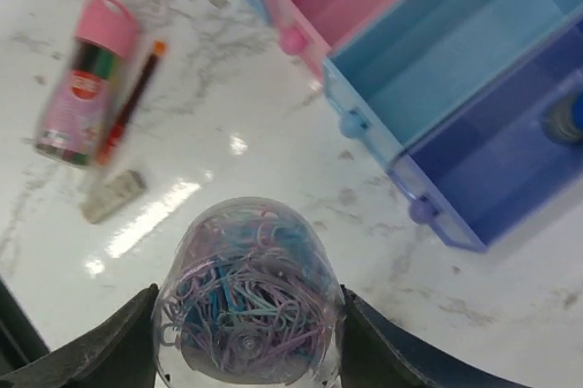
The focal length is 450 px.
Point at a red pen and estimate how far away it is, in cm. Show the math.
Location: (116, 132)
Opposite edges: (100, 164), (163, 43)
Size in pixels = √((163 − 100)² + (164 − 43)²) = 136 px
Real size ≈ 11.3 cm
Distance from the camera = focal length × real size / size in pixels = 450 × 11.3 / 136 = 37.4 cm
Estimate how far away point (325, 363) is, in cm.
12.4
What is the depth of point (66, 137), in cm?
34.1
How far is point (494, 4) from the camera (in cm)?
32.4
